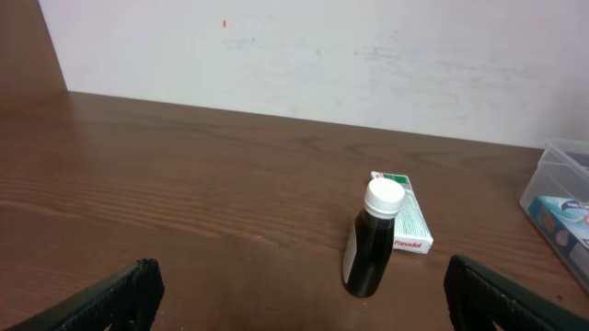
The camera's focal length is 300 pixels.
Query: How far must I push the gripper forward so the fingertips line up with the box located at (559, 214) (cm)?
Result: 22.7 cm more.
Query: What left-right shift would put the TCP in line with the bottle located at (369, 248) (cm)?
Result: Just about 6.0 cm right.
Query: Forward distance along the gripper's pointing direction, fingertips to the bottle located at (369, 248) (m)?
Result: The bottle located at (369, 248) is 0.121 m ahead.
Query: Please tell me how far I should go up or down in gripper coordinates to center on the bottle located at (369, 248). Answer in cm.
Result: Go 9.8 cm down.
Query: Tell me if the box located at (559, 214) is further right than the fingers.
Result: yes
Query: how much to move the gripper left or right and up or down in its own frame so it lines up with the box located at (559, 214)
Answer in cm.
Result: Move 31.8 cm right and 13.9 cm down.
